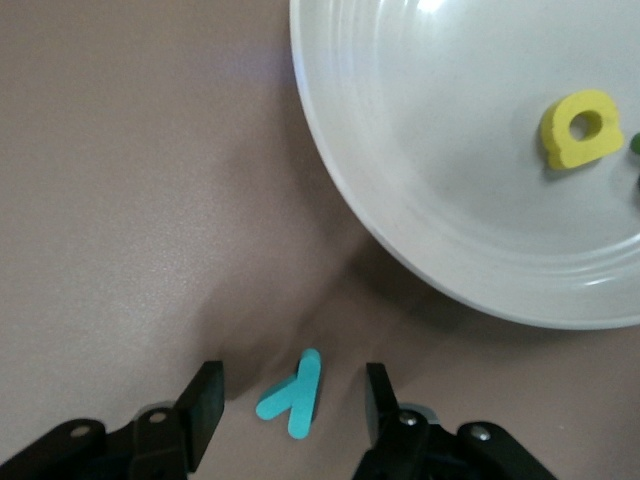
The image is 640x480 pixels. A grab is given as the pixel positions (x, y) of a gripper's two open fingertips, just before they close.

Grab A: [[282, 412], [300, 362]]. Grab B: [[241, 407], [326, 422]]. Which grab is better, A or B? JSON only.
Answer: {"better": "B", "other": "too_narrow"}

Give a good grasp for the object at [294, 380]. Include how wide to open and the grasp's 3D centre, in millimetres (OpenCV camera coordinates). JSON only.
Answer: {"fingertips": [[291, 460], [306, 314]], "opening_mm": 64, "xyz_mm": [-10, 61, 158]}

